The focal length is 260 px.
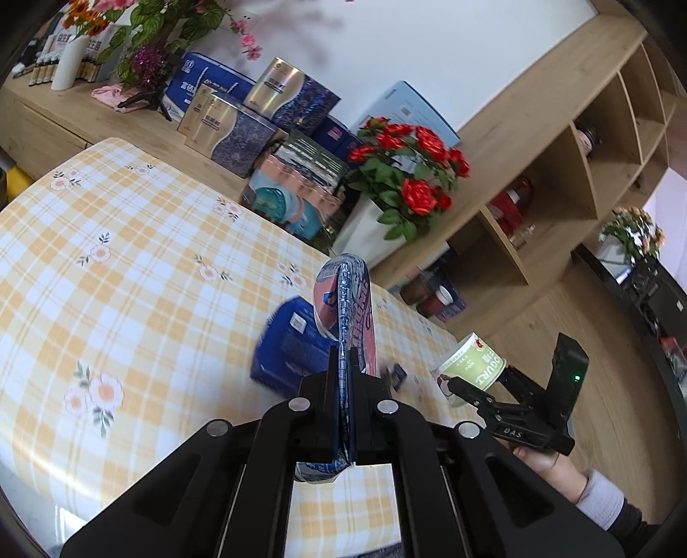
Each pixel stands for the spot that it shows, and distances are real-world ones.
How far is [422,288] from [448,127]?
534 millimetres

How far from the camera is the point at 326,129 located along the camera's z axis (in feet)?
2.173

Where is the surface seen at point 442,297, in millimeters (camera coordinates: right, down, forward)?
(330, 39, 828)

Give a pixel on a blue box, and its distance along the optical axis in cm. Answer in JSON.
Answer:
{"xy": [288, 344], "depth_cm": 32.2}

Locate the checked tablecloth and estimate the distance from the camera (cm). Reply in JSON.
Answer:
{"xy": [129, 279], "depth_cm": 24.8}

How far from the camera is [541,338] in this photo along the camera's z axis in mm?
733

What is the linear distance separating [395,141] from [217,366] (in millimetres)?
526

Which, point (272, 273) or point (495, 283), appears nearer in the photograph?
point (272, 273)

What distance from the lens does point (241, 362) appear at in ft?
0.993

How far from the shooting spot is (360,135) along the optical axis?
0.615 meters

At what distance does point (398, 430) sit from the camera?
0.064m

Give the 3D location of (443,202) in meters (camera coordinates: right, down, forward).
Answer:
(0.256, -0.208, 0.608)

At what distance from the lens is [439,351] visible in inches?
28.60

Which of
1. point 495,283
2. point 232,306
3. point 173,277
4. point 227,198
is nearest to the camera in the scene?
point 173,277

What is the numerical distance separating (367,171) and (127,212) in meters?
0.498

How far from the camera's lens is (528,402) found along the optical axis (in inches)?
8.88

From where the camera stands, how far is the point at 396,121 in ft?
2.206

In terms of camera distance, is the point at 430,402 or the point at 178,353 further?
the point at 430,402

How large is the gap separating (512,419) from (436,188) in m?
0.573
